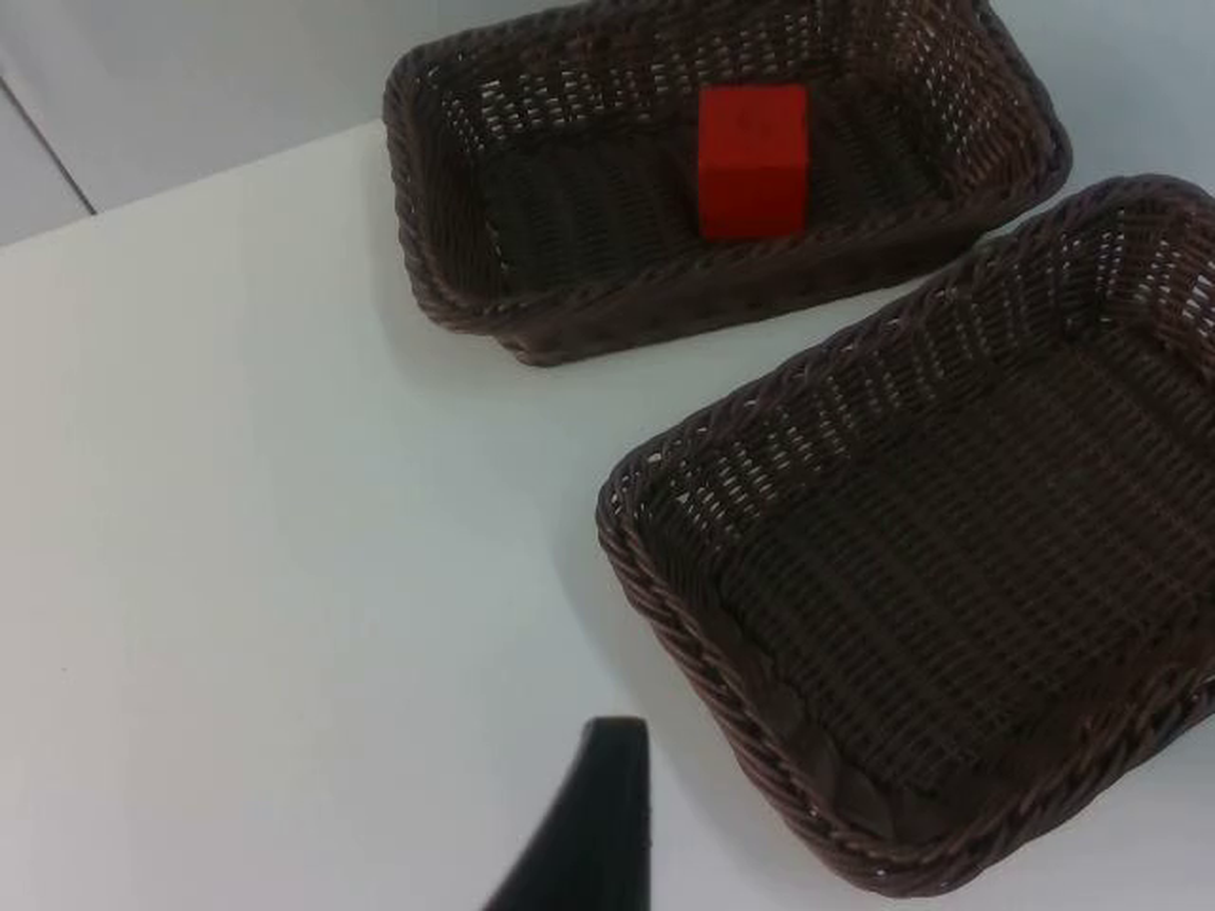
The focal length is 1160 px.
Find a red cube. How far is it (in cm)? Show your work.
Location: (752, 124)
Edge pixels: (699, 162), (809, 162)
Size in the image = 809 - 699 = 110 px
Real size ≈ 4.9 cm
Distance = focal length × real size / size in the image = 1160 × 4.9 / 110 = 51.7 cm
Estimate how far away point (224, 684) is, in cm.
49.3
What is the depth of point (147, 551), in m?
0.533
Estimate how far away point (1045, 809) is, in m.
0.369
